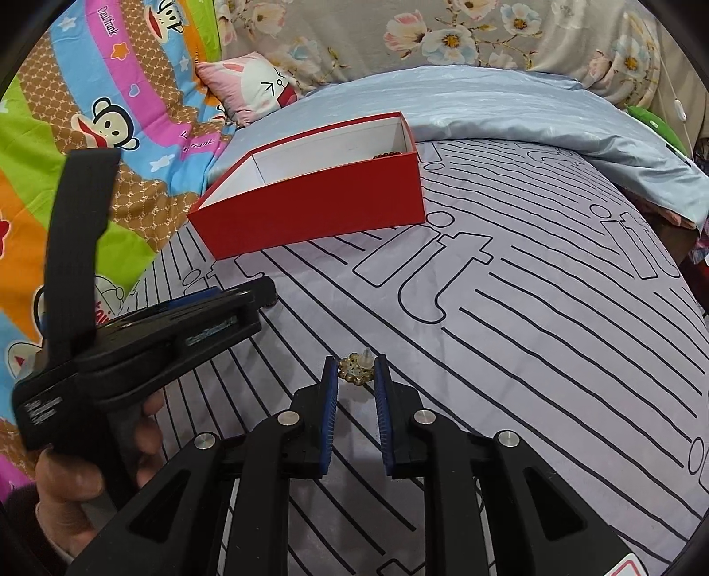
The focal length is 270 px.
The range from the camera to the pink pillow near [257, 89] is 73.1 cm.
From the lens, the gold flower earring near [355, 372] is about 13.0 cm away.
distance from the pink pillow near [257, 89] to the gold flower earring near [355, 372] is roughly 105.4 cm
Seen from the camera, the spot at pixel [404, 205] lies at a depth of 21.6 cm.
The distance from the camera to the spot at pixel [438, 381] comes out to 13.9 cm.
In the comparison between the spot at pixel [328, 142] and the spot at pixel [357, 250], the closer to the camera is the spot at pixel [357, 250].
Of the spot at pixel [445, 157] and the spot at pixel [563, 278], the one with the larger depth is the spot at pixel [445, 157].
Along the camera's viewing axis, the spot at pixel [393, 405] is 8.3 cm out.
